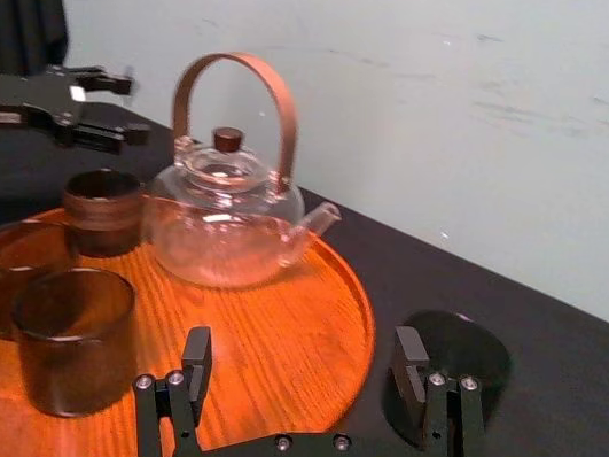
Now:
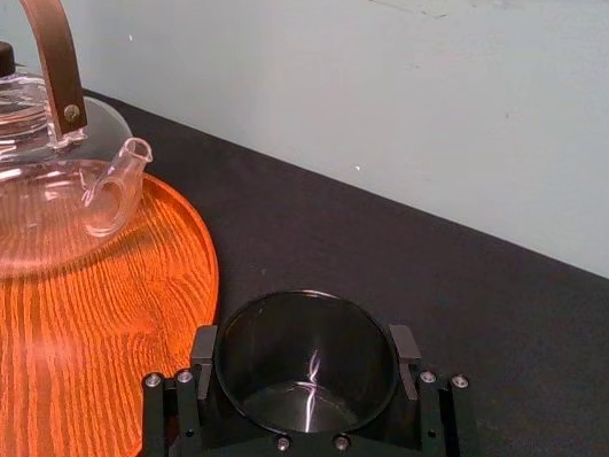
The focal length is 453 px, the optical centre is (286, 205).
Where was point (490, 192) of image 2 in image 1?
[552, 263]
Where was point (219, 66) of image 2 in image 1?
[338, 145]
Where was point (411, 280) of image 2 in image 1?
[496, 321]
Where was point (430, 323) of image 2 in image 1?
[514, 350]
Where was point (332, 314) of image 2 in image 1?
[470, 326]
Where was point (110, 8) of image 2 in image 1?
[248, 91]
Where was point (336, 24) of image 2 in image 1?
[442, 129]
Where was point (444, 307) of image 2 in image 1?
[522, 341]
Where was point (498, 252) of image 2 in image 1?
[558, 308]
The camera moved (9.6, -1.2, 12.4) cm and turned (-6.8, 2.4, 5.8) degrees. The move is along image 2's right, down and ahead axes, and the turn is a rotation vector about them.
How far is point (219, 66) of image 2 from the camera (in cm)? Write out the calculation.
In image 1: (338, 145)
Lens distortion: small
Corrected for the turn = (338, 145) rotated by (6.8, -2.4, -5.8) degrees = (311, 85)
Parallax in x = 311 - 219 = 92 px
Pixels from centre = 311 - 286 = 25 px
Depth = (focal length * move right - pixels from centre * move ahead) / parallax = (453 * 9.6 - 25 * 12.4) / 92 = (4348.8 - 310) / 92 = 4038.8 / 92 = 43.9 cm
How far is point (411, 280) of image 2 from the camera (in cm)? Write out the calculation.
In image 1: (496, 321)
Lens distortion: small
Corrected for the turn = (496, 321) rotated by (6.8, -2.4, -5.8) degrees = (477, 244)
Parallax in x = 477 - 411 = 66 px
Pixels from centre = 477 - 286 = 191 px
Depth = (focal length * move right - pixels from centre * move ahead) / parallax = (453 * 9.6 - 191 * 12.4) / 66 = (4348.8 - 2368.4) / 66 = 1980.4 / 66 = 30.0 cm
